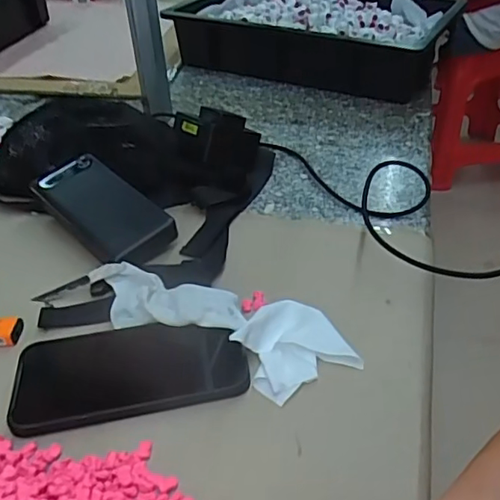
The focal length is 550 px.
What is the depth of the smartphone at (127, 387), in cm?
40.6
